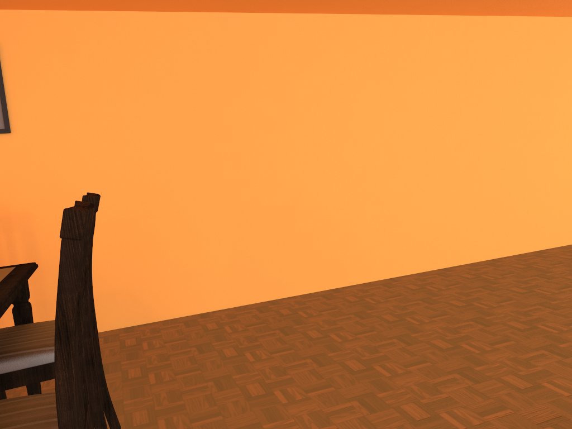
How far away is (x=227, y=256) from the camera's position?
2.94m

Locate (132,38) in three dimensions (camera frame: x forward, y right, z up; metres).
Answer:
(2.68, -0.83, 0.95)

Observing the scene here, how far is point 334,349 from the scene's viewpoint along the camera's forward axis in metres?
2.19

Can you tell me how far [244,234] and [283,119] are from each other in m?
0.73

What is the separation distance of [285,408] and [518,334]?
1129mm

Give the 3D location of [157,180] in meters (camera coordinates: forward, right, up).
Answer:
(2.77, -0.72, 0.19)

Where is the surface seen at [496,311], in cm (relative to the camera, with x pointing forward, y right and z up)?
(248, 106, -49)

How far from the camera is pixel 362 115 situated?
125 inches

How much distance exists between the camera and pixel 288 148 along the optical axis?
3.02 meters

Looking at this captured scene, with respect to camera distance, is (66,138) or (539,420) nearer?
(539,420)

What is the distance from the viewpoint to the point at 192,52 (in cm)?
279

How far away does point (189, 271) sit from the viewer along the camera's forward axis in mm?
2869

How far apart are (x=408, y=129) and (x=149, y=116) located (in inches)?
65.2

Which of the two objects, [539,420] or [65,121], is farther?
[65,121]

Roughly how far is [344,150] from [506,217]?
140cm

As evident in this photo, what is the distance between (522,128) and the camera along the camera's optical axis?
3610 millimetres

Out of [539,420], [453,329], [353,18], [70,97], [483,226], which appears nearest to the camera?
[539,420]

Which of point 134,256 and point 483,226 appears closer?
point 134,256

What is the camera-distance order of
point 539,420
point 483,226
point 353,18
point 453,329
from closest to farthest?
1. point 539,420
2. point 453,329
3. point 353,18
4. point 483,226

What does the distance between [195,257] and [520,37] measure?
2.76 meters

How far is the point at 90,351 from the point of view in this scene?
4.39ft

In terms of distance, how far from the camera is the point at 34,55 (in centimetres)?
252

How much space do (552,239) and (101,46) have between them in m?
3.40
